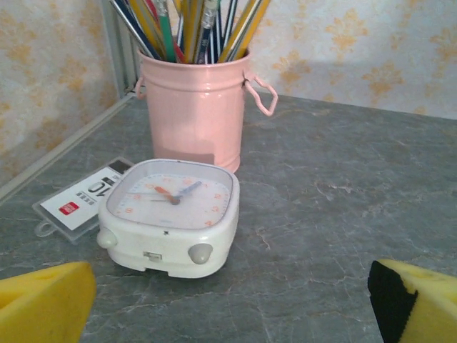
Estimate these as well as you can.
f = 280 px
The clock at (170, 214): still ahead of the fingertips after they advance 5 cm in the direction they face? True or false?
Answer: true
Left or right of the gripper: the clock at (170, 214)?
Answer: left
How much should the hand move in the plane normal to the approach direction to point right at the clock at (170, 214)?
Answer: 3.9 cm to the left, then 3.6 cm down
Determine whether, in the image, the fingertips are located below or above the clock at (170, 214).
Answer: below
